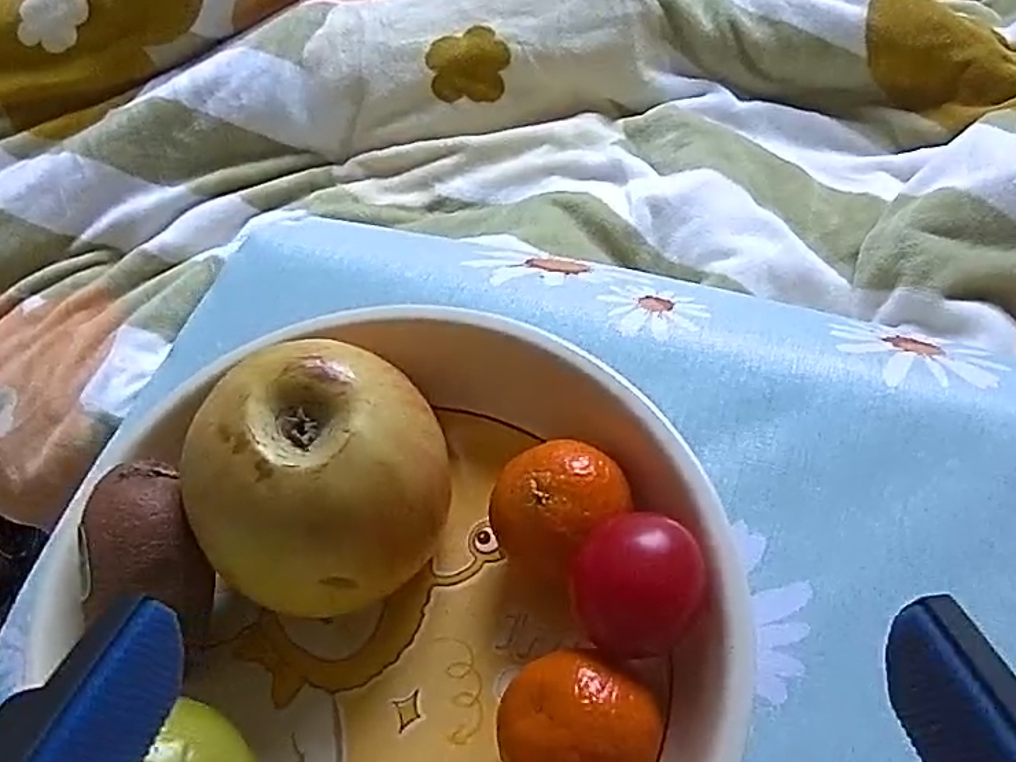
Determine whether the yellow apple at pixel x=315, y=455 is narrower than 10 centimeters. (Y/N)
Y
How wide must the gripper open to fit around the small red tomato at pixel x=635, y=571? Use a full sentence.
The estimated width of the small red tomato at pixel x=635, y=571 is 3.0 centimeters.
What's the distance from my viewpoint to the small red tomato at pixel x=635, y=571? Use a full sentence.
The estimated depth of the small red tomato at pixel x=635, y=571 from the camera is 17.9 centimeters.
